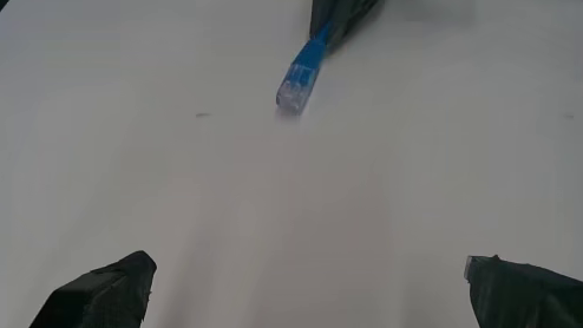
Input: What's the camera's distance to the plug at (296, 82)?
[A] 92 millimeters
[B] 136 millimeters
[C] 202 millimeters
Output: [C]
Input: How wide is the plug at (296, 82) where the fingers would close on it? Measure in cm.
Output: 1.3 centimeters.
